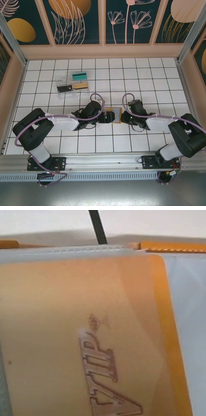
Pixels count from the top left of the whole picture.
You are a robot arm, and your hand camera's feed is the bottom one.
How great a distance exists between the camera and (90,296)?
10.9 centimetres

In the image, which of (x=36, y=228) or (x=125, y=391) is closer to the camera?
(x=125, y=391)

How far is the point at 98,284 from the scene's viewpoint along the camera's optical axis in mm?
110

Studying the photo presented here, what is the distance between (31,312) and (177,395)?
5.2 cm

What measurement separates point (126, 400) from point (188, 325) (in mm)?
43

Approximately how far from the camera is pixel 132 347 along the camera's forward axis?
0.110 metres

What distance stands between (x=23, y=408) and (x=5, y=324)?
0.076ft

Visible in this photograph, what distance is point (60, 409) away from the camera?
10.0 centimetres

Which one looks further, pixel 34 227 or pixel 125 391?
pixel 34 227

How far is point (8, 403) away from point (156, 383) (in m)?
0.044

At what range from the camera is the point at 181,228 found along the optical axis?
160mm

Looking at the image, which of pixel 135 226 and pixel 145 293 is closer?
pixel 145 293

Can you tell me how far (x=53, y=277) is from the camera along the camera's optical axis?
10.7 centimetres

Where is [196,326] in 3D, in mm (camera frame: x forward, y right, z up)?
(134, 37, -5)

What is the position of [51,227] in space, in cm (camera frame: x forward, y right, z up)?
(13.5, -1.8, 3.0)

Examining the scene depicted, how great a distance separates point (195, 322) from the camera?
5.29 inches

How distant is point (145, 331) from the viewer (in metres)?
0.113

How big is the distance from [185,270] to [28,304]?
0.064 m

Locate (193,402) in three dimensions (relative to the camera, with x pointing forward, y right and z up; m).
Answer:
(0.127, 0.034, -0.034)

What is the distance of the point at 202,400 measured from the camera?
129 millimetres

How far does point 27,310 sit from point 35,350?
0.011m
